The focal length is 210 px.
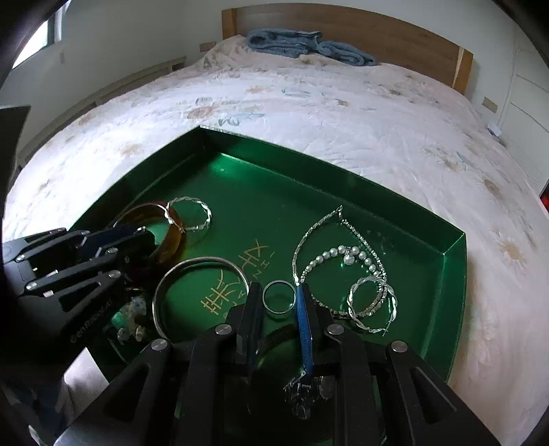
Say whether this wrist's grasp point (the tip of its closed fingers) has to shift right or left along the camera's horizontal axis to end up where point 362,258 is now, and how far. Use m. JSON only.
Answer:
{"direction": "right", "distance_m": 0.059}

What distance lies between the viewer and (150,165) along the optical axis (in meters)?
0.182

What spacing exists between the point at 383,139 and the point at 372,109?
0.169m

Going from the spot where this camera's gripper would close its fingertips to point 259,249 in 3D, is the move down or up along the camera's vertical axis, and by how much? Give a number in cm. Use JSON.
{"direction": "up", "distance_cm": 2.5}

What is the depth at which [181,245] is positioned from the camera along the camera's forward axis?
15.1 centimetres

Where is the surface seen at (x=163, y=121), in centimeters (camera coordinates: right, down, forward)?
(-22.2, -21.5, 31.9)

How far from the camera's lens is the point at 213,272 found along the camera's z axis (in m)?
0.139

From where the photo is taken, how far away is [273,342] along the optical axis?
0.110 m

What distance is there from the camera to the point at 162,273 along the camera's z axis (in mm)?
134

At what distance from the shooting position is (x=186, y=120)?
30.7 cm

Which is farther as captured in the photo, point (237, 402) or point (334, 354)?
point (237, 402)

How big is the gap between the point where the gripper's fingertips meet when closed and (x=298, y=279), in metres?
0.015

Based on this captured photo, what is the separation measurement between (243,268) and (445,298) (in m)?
0.151

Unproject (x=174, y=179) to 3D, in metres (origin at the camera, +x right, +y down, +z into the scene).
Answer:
(-0.112, -0.058, 0.201)

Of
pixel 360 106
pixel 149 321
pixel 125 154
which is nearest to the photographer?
pixel 149 321

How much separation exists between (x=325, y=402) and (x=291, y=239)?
0.114 meters

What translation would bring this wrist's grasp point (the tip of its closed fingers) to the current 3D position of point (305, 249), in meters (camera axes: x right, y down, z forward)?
(0.018, -0.025, 0.023)

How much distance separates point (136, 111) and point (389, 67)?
4.001ft

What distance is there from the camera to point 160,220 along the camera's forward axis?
16.4 centimetres

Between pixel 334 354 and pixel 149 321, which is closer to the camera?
pixel 334 354

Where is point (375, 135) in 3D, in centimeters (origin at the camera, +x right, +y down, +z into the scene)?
(14.8, -15.1, 27.7)

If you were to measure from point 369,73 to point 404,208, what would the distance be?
103.6 centimetres

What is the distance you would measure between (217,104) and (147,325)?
1.349 feet

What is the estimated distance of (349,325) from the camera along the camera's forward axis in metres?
0.118

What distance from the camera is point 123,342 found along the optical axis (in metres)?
0.097

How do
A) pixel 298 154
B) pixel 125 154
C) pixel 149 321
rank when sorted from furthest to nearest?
pixel 125 154 → pixel 298 154 → pixel 149 321

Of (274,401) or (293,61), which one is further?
(293,61)
